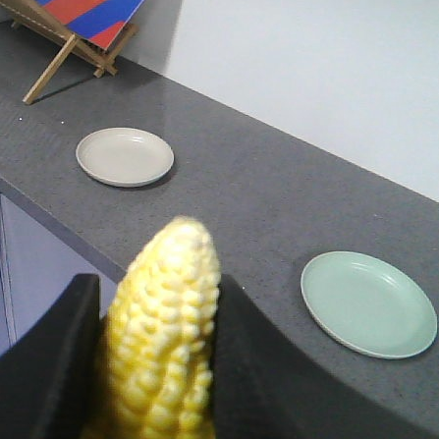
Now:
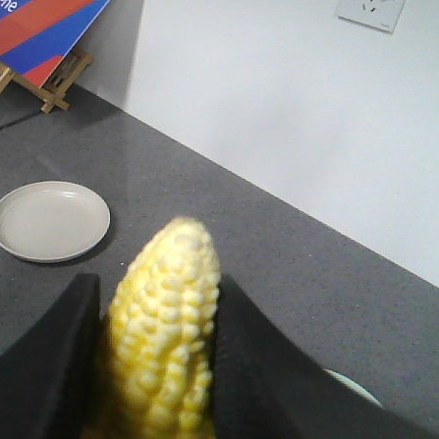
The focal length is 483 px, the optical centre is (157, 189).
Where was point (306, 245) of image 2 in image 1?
[336, 175]
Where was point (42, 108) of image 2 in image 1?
[95, 73]
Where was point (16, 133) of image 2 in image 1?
[76, 93]
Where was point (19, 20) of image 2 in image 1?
out of view
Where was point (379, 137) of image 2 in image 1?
[397, 82]
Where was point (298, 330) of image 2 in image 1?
[336, 233]
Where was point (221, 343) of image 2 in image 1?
on the gripper
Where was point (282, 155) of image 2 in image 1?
[312, 104]
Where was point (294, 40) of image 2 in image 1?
[324, 4]
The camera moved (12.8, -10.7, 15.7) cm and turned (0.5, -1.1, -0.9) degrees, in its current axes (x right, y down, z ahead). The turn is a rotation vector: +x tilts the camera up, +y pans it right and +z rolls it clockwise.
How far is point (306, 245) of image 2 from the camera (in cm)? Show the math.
Match in image 1: (336, 175)
Lens distortion: small
Without the rotation = (336, 175) rotated by (-0.5, 1.1, 0.9) degrees = (347, 182)
Shift in y = 182 − 245 = -63 px
Pixels from centre = 182 − 189 = -7 px
Depth = (focal length × move down − pixels from centre × move ahead) / shift = (483 × (-10.7) − (-7) × 15.7) / (-63) = (-5168.1 − (-109.9)) / (-63) = -5058.2 / (-63) = 80.3 cm
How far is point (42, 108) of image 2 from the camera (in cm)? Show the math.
Match in image 1: (95, 73)
Lens distortion: small
Without the rotation = (95, 73) rotated by (-0.5, 1.1, 0.9) degrees = (106, 77)
Shift in x = 106 − 42 = 64 px
Pixels from centre = 106 − 157 = -51 px
Depth = (focal length × move right − pixels from centre × move ahead) / shift = (483 × 12.8 − (-51) × 15.7) / 64 = (6182.4 − (-800.7)) / 64 = 6983.1 / 64 = 109.1 cm
